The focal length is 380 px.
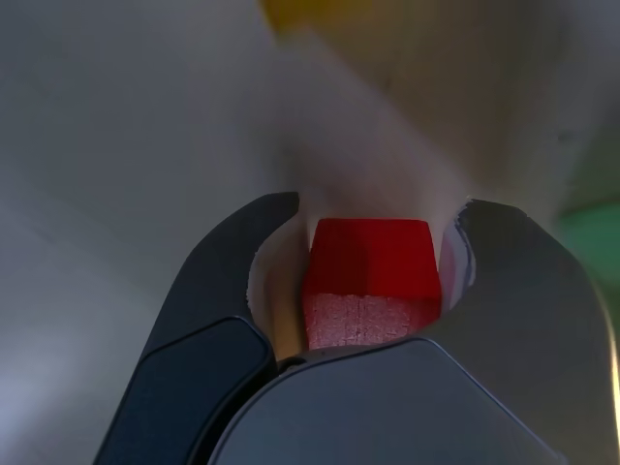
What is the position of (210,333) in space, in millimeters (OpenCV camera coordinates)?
(-18, 19, 71)

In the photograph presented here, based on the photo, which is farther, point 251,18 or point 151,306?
point 151,306

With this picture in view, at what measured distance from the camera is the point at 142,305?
8.34 inches

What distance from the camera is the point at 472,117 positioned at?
0.131 m

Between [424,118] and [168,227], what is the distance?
0.123m

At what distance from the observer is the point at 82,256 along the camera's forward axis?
0.199 meters

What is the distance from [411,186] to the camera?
14.8cm

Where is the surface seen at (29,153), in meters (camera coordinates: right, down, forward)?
(-0.125, -0.036, 0.169)

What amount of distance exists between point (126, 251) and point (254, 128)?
9.9cm

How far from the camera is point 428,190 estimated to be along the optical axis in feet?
0.486

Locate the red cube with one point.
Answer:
(370, 260)

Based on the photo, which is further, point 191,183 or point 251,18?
point 191,183

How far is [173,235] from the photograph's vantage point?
18.1 cm

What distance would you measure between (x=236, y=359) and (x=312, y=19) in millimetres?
108

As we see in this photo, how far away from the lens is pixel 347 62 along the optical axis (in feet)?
0.419

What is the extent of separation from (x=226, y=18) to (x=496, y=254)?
113 millimetres

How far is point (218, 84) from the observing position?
139 mm

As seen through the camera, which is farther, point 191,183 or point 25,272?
point 25,272
